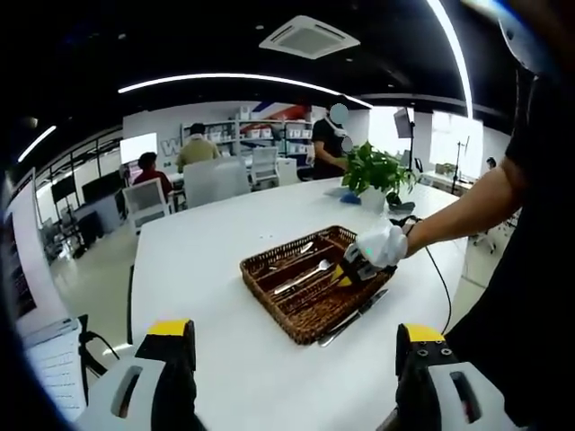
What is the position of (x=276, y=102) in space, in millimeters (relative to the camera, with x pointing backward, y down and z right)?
(-4835, -4062, -714)

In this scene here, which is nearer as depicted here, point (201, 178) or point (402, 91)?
point (201, 178)

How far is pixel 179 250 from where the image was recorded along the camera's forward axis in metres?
0.578

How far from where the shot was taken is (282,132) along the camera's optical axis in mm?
3710

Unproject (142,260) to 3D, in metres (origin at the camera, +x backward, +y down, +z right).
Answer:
(-0.508, 0.097, -0.567)

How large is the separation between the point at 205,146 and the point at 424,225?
2.401m

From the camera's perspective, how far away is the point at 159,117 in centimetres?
338.6

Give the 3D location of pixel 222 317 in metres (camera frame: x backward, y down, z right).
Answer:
(-0.352, 0.177, -0.163)

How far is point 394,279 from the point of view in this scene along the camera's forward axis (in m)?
0.454

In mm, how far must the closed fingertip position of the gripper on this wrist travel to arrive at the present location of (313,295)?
286

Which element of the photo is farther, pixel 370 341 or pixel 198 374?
pixel 370 341

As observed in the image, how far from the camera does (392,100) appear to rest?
4089 mm

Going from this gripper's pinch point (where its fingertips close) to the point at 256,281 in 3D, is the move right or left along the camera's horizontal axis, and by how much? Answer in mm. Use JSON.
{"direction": "left", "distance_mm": 90}

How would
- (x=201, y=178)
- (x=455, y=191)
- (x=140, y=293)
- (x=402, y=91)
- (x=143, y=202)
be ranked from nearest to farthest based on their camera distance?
(x=140, y=293) → (x=201, y=178) → (x=143, y=202) → (x=455, y=191) → (x=402, y=91)

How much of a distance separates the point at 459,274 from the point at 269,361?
596 millimetres

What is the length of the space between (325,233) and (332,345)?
14.63 inches

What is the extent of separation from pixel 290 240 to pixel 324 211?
30.7 centimetres

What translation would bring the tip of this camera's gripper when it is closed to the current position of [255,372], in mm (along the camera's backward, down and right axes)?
(-125, 180, -70)

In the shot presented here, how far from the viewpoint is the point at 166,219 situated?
847 mm

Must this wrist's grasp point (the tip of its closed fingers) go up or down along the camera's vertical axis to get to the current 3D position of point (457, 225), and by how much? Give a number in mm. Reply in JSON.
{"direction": "up", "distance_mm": 66}

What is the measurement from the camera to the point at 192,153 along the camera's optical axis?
188.2 centimetres

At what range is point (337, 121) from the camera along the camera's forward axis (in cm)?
152.0

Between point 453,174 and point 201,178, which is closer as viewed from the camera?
point 201,178

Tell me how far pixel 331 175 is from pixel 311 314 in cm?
149.9

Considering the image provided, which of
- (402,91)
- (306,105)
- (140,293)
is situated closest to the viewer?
(140,293)

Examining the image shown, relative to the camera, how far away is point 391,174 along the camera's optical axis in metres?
0.734

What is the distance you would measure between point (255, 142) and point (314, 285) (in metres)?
5.500
